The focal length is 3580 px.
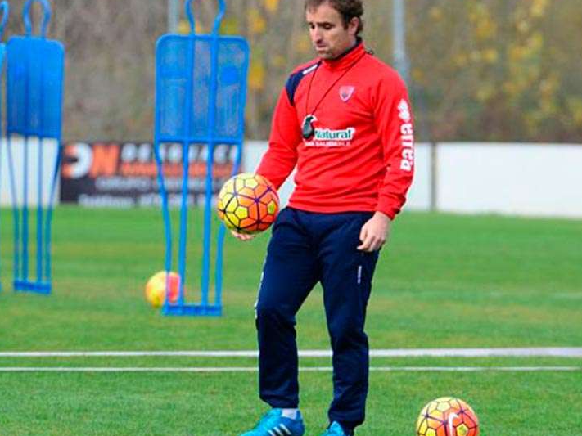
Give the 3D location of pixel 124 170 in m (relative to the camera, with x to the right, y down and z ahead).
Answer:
(-3.32, -0.95, 71.56)

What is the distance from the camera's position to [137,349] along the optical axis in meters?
24.6

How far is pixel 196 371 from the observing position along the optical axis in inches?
873

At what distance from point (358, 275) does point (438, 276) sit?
22995 mm

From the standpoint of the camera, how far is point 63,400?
19.5 meters

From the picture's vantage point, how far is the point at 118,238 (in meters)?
51.6

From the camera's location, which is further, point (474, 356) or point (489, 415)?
point (474, 356)

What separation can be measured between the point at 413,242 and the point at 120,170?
67.8 ft

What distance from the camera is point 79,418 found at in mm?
18250

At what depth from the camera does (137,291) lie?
3459cm

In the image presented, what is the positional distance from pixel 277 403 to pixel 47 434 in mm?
1177

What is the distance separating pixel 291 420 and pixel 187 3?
12.5 metres

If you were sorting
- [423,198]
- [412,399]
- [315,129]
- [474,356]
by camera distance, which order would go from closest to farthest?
1. [315,129]
2. [412,399]
3. [474,356]
4. [423,198]

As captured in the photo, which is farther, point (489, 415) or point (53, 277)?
point (53, 277)

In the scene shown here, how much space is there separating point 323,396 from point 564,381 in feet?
6.61

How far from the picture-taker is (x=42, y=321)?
2816cm

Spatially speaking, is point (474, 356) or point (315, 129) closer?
point (315, 129)

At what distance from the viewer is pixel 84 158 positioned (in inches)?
2800

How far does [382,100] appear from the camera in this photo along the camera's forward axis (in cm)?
1634

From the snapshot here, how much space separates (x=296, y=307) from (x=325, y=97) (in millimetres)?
994

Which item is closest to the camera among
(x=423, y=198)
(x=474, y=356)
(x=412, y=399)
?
(x=412, y=399)

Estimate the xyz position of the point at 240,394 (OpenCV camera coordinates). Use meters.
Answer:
(-0.29, 1.00, 20.23)

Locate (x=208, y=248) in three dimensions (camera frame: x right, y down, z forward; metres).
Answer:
(-0.71, 0.26, 30.59)
